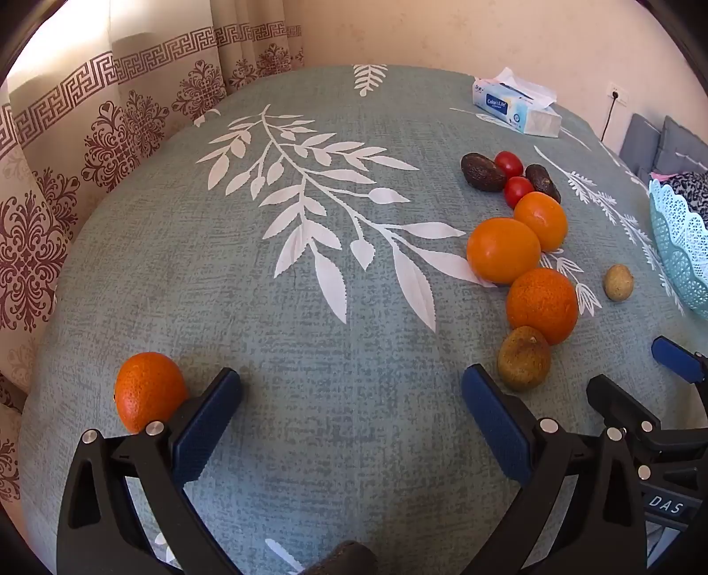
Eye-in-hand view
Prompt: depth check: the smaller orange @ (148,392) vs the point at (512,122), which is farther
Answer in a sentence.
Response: From the camera's viewpoint, the farther of the smaller orange @ (148,392) and the point at (512,122) is the point at (512,122).

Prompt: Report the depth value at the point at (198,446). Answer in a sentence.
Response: The camera sees the point at (198,446) at a depth of 6.7 cm.

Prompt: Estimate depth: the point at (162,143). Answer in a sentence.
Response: In camera coordinates, the point at (162,143) has a depth of 36.4 cm.

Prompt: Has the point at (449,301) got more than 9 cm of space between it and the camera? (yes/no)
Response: yes

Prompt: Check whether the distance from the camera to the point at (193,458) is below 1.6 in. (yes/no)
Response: no

